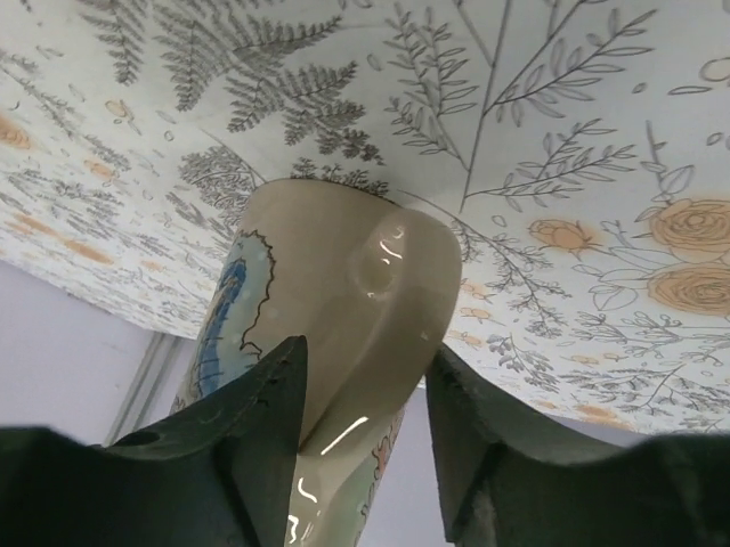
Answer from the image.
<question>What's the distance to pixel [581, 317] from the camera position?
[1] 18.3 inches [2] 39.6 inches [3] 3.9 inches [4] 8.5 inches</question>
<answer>[4] 8.5 inches</answer>
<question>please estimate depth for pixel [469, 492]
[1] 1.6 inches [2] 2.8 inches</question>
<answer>[2] 2.8 inches</answer>
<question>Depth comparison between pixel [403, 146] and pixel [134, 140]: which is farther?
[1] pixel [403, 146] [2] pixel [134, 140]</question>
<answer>[2] pixel [134, 140]</answer>
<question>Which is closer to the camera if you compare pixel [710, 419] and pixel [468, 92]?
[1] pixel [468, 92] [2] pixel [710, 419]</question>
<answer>[1] pixel [468, 92]</answer>
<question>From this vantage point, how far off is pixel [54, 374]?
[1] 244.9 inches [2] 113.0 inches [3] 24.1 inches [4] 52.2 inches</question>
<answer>[3] 24.1 inches</answer>
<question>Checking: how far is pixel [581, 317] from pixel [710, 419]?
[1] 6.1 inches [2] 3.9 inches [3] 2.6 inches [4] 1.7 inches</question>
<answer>[1] 6.1 inches</answer>
